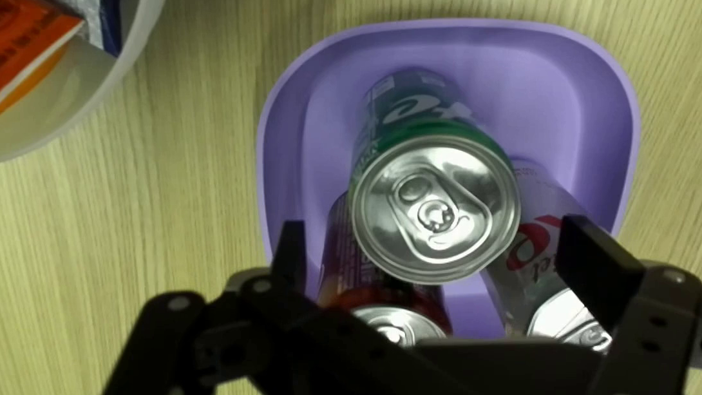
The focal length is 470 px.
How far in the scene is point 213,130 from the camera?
255 mm

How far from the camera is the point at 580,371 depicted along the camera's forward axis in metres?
0.087

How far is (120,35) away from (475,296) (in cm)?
24.2

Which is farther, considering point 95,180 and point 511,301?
point 95,180

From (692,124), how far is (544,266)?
0.147 meters

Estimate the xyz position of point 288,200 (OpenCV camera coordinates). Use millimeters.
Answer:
(-35, 1, 263)

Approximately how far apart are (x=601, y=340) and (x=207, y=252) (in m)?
0.216

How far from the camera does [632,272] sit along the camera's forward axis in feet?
0.402

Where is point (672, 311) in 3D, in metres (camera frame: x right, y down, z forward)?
(0.064, 0.023, 0.095)

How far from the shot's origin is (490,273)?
0.669 feet

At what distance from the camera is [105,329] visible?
0.321 m

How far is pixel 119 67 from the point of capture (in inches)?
5.97

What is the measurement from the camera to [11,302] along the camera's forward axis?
311mm

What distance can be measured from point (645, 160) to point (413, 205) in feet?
0.586

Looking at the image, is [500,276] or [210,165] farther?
[210,165]

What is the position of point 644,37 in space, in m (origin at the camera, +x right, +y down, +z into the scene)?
(0.143, -0.078, 0.230)

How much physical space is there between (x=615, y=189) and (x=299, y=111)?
0.165 meters

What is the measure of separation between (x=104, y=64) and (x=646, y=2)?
0.242 meters

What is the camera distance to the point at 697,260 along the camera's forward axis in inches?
11.45

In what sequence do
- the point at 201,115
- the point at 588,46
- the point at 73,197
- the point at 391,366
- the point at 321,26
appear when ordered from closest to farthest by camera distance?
the point at 391,366 → the point at 588,46 → the point at 321,26 → the point at 201,115 → the point at 73,197

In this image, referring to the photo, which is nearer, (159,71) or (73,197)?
(159,71)

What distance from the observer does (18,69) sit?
0.167 metres

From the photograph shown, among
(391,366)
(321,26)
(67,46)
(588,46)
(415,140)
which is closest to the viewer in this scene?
(391,366)
